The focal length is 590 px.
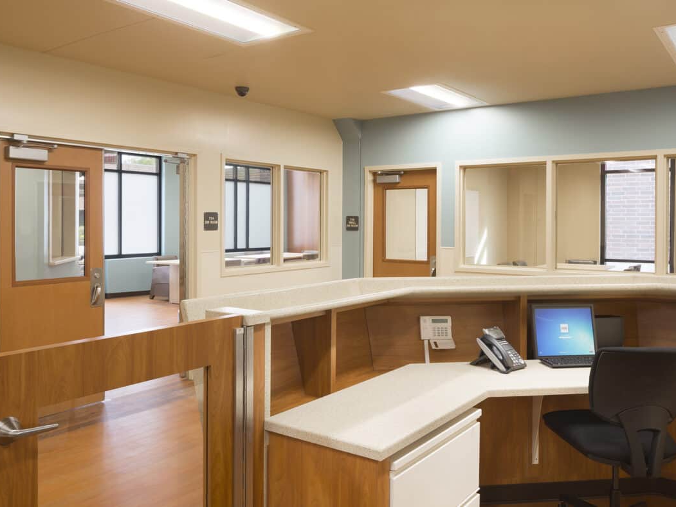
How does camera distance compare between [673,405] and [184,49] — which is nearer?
[673,405]

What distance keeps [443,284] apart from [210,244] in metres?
2.95

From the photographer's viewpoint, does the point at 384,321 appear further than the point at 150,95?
No

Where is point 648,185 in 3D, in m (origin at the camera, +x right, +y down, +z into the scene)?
(3.99, -0.87, 7.68)

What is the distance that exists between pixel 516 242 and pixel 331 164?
312 cm

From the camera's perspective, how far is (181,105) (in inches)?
199

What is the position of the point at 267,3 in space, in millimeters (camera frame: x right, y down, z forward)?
(-376, -1340, 3167)

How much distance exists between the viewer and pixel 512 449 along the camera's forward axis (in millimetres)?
3027

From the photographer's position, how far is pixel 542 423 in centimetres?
305

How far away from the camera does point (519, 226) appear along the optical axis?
327 inches

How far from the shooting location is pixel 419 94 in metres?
5.51

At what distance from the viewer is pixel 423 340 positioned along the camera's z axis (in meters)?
2.95

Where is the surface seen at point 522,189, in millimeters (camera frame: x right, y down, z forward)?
(2560, -889, 8250)

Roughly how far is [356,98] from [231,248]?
6176 millimetres

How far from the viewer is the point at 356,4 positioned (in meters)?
3.17

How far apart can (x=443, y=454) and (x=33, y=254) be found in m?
3.30

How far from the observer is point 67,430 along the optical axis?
148cm

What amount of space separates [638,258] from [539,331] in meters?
5.64

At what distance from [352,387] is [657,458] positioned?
1262mm

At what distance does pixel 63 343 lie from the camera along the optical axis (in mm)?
1381

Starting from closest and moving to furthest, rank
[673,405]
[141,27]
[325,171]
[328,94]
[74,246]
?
[673,405], [141,27], [74,246], [328,94], [325,171]

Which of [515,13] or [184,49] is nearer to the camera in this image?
[515,13]

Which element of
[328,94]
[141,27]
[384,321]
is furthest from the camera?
[328,94]
